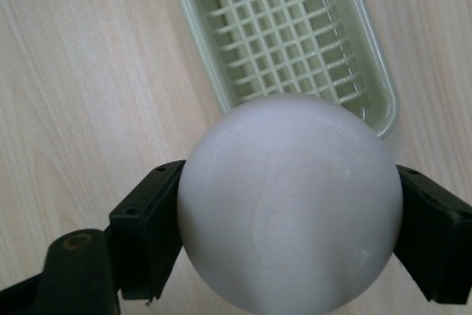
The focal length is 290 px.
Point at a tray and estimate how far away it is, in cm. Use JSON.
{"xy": [291, 53], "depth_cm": 15.6}
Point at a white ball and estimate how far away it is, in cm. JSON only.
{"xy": [290, 200], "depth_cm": 6.9}
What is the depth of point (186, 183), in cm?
7.7
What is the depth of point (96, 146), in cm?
17.5
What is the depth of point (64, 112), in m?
0.173
